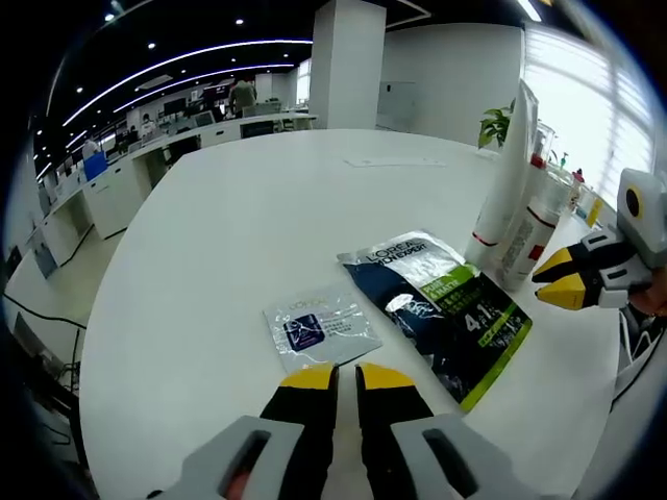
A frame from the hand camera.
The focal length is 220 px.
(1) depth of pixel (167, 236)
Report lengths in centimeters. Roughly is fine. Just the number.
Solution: 21
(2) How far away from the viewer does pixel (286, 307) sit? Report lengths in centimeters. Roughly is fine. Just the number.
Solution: 15
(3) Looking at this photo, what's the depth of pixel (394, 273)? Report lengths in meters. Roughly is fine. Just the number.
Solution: 0.18
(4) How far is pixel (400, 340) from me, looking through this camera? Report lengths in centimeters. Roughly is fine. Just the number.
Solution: 14
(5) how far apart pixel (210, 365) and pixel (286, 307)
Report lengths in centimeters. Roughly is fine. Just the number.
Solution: 7
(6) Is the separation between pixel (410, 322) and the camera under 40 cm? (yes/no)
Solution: Yes
